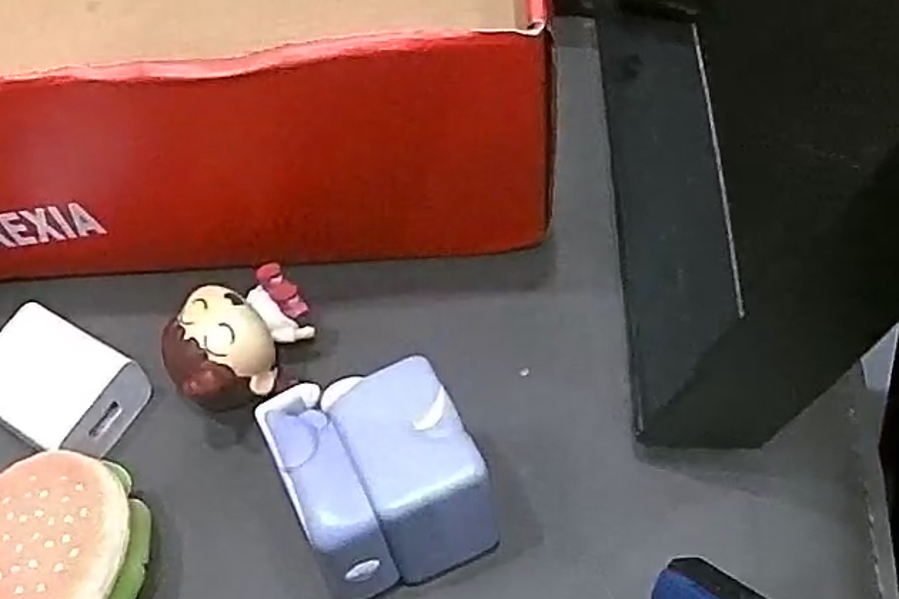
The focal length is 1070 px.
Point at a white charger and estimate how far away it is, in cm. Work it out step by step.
Pixel: (56, 377)
Opposite edges: (24, 439), (91, 335)
Apparent size = √((91 - 24)² + (439 - 335)²) = 124 px
Physical size ≈ 3.8 cm
Depth = focal length · physical size / apparent size = 1070 · 3.8 / 124 = 32.8 cm
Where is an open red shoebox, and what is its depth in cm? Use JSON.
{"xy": [134, 180], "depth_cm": 30.0}
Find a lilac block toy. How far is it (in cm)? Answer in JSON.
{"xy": [391, 479], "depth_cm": 24.9}
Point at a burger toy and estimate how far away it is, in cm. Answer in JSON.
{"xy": [56, 548], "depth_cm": 27.0}
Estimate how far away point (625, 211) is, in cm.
31.7
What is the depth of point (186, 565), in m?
0.296
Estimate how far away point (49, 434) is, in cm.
30.7
